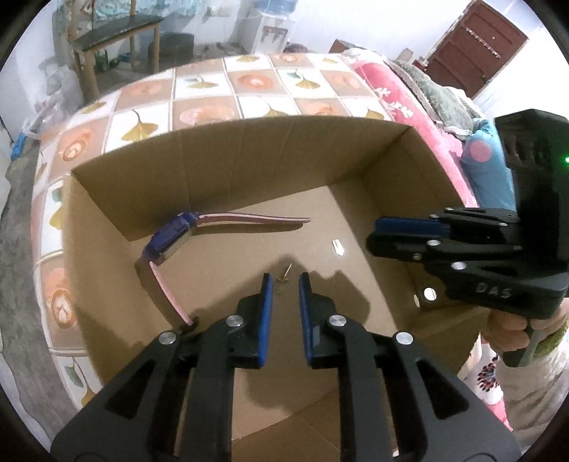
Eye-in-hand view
The depth of the spot at pixel (355,231) exceeds that of the box at (248,160) by 98 mm.
The earring at (285,274) has a depth from the camera of 199 mm.
Measured from the camera, the spot at pixel (315,203) is 244 mm away.
As far as I can tell, the spot at pixel (142,318) is 121 mm from the camera.
In this image, the depth of the spot at pixel (400,61) is roughly 462 mm.
Measured from the camera, the spot at pixel (256,193) is 202 mm away.
The picture puts the spot at pixel (341,260) at a depth of 227 mm.
